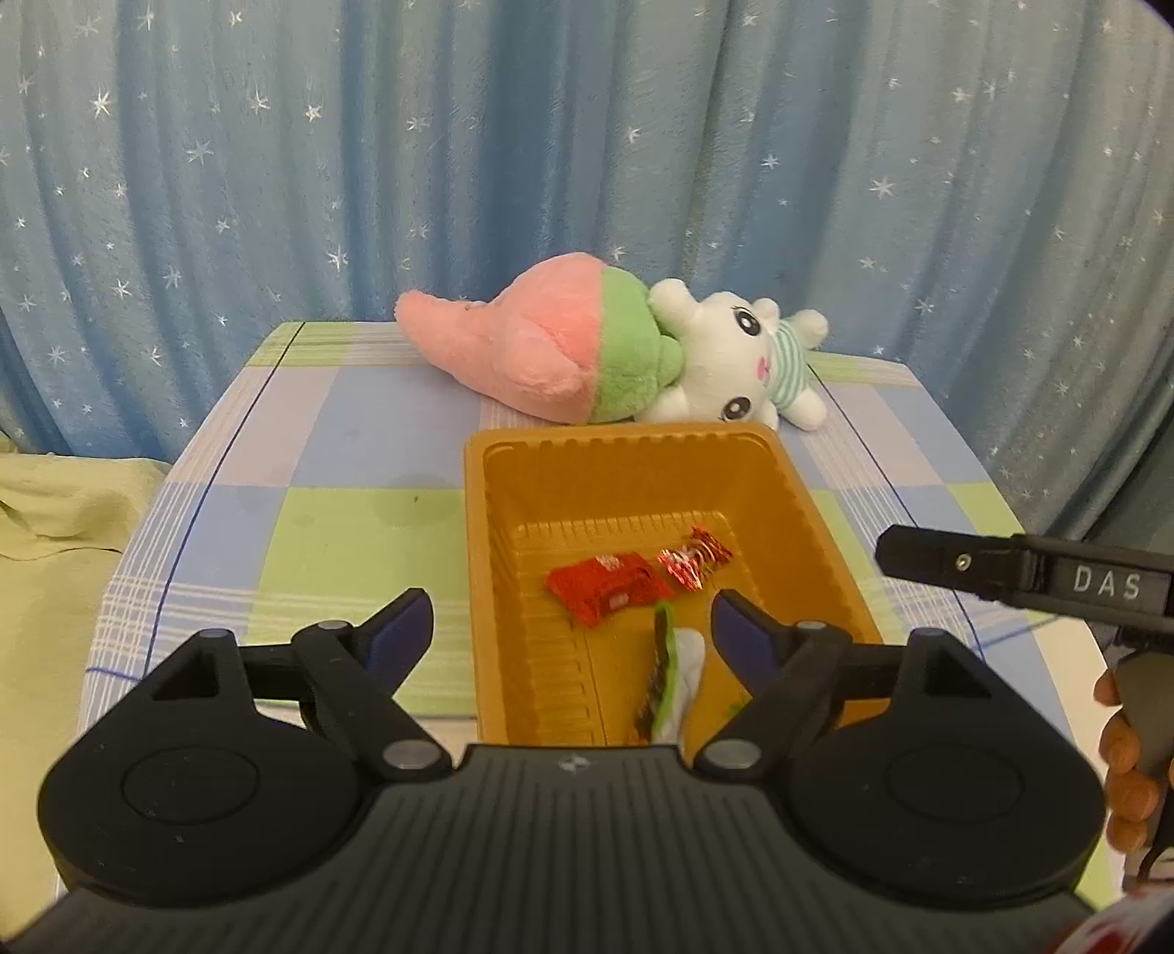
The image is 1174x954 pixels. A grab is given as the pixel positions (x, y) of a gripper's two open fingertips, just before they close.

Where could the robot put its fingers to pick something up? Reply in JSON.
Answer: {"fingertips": [[661, 539], [729, 600]]}

